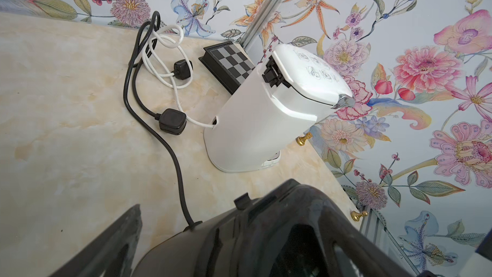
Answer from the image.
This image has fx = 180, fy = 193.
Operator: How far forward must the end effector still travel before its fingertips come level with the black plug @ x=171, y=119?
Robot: About 225 millimeters
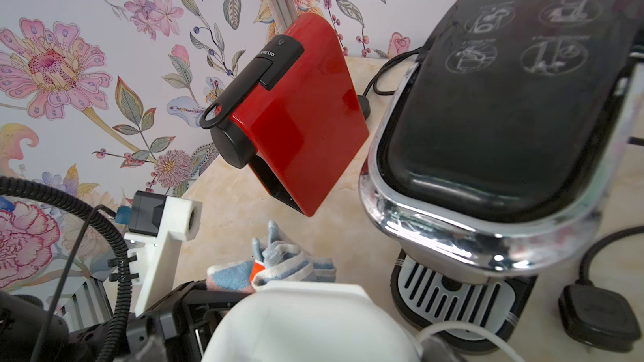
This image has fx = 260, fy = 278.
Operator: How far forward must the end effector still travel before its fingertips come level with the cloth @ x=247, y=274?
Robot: About 95 millimeters
